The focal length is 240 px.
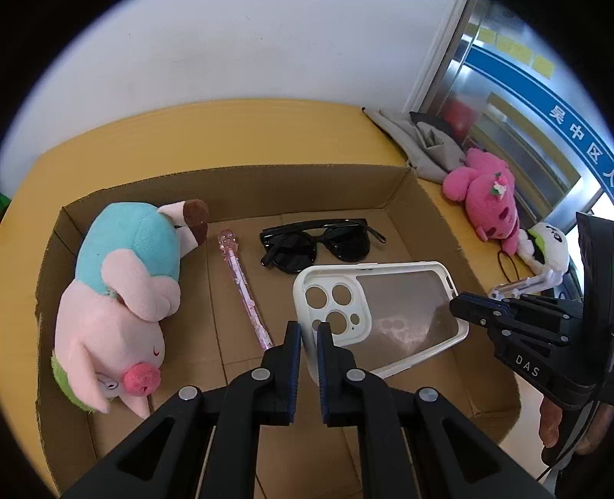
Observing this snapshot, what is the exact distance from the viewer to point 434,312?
165 mm

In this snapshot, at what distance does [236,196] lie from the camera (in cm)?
23.4

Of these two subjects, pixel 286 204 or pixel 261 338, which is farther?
pixel 286 204

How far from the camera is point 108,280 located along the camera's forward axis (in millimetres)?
117

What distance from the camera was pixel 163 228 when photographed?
0.529 feet

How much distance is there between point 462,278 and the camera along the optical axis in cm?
22.8

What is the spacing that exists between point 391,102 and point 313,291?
0.749m

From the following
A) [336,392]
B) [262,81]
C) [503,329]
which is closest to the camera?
[336,392]

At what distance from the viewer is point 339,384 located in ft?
0.248

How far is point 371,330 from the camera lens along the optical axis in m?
0.142

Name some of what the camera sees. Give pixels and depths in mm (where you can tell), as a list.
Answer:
- small white plush (549,245)
- pink bear plush (487,191): 335 mm
- yellow table (268,126): 406 mm
- blue shirt (128,232): 134 mm
- open cardboard box (268,184): 233 mm
- pink pen (245,291): 222 mm

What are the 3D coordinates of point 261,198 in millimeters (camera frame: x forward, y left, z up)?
(250, 50, 73)

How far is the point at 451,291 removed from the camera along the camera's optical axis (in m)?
0.182

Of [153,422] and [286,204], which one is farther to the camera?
[286,204]

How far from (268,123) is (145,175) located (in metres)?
0.257

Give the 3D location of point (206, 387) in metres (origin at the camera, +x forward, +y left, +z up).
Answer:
(0.173, 0.087, -0.106)

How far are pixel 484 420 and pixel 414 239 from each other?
260 mm

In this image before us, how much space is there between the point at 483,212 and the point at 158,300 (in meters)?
0.504
